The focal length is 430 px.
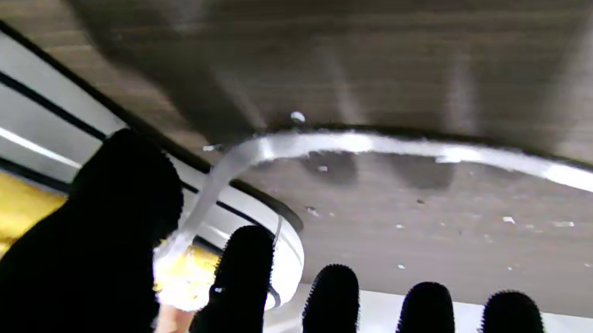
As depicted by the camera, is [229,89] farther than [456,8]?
Yes

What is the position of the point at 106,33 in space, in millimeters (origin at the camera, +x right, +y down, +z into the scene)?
(-42, -29, 97)

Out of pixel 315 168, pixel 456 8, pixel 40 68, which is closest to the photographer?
pixel 456 8

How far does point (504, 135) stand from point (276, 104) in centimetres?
6.1

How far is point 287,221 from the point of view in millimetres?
228

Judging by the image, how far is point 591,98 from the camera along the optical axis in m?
0.090

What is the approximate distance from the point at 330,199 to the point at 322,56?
0.384 feet

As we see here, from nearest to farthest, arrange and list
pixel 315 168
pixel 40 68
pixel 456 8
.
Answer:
1. pixel 456 8
2. pixel 40 68
3. pixel 315 168

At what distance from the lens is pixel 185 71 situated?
108 mm

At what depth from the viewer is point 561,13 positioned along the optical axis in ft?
0.228

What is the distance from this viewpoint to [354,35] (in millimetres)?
83

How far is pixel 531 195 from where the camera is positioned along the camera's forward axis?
154 millimetres

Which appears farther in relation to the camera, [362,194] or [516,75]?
[362,194]

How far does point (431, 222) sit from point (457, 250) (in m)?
0.062

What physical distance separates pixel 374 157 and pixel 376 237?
0.122m

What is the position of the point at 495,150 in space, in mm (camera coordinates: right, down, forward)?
(57, -4, 122)

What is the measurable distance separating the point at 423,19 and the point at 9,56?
3.77 inches

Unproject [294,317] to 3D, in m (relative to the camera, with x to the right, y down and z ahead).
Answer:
(-0.003, 0.190, 0.519)

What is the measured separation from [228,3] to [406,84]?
0.139ft

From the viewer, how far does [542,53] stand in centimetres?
7.9

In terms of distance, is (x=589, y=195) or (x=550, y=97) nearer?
(x=550, y=97)

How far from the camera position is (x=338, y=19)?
0.080 m

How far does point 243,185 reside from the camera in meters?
0.199
